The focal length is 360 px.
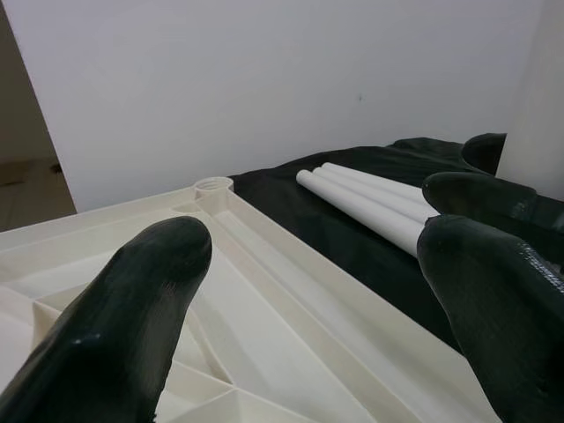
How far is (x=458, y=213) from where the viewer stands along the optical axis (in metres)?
0.149

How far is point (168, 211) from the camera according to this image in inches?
16.84

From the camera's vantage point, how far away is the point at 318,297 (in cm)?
29.0

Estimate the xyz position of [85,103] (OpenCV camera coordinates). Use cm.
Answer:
(-25.2, -13.3, 44.2)

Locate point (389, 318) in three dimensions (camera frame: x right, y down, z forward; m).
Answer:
(0.074, 0.079, 0.256)

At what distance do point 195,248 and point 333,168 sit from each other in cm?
46.5

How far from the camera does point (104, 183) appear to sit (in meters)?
0.483

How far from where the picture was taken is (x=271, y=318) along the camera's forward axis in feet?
0.922

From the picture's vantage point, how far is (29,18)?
1.279ft

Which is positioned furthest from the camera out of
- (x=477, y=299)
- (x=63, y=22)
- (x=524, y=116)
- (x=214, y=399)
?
(x=63, y=22)

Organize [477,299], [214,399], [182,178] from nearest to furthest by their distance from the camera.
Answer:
[477,299]
[214,399]
[182,178]

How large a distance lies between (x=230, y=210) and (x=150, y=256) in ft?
1.192

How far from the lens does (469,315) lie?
0.078 m

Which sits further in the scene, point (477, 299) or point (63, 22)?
point (63, 22)

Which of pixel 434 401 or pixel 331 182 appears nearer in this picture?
pixel 434 401

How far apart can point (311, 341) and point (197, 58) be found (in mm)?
400

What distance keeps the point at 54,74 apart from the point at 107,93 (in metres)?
0.058

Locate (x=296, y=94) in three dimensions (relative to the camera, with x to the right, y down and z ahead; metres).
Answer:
(0.016, -0.182, 0.565)

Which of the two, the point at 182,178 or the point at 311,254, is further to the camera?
the point at 182,178

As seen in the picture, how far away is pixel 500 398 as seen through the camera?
0.070m

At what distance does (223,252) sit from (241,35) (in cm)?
31.6

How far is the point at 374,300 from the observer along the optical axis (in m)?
0.270

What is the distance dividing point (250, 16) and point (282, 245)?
338mm
